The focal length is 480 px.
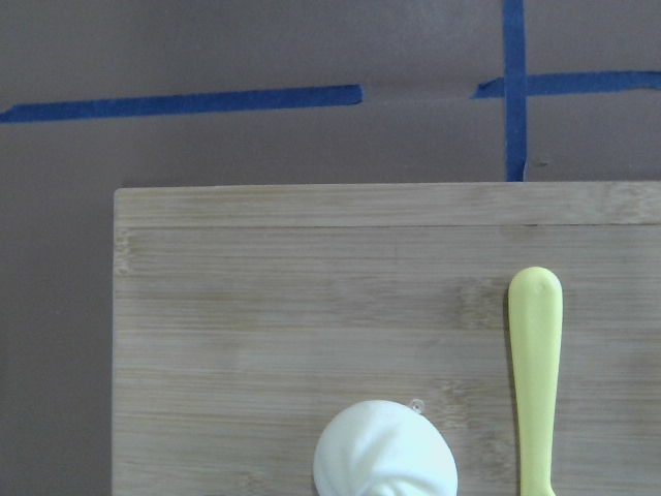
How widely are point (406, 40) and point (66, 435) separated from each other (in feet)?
0.856

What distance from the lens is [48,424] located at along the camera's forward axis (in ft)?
0.805

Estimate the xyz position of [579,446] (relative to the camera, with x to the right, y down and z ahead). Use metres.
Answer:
(0.106, 0.086, 0.204)

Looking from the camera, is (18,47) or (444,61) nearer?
(444,61)

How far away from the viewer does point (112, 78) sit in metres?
0.244

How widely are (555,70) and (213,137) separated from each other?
0.166m

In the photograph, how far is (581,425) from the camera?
0.204 meters

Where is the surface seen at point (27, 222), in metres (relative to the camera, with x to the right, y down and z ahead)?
(-0.158, -0.012, 0.247)

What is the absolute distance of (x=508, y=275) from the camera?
0.208m

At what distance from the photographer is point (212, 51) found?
239 mm

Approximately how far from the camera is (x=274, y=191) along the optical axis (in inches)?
8.72

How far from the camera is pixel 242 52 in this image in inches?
9.35

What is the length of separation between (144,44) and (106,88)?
29mm

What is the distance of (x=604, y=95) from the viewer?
0.220 metres

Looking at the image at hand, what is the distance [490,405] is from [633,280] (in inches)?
3.19

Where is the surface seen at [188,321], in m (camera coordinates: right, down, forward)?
(-0.067, 0.035, 0.225)

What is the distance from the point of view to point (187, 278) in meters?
0.225

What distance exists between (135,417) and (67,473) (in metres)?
0.058

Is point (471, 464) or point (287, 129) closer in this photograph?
point (471, 464)

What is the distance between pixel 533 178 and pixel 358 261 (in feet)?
0.297

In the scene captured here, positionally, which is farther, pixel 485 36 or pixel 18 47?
pixel 18 47

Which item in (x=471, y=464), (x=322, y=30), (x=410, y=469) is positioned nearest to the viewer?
(x=410, y=469)

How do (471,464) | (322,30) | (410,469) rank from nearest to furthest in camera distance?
(410,469) → (471,464) → (322,30)
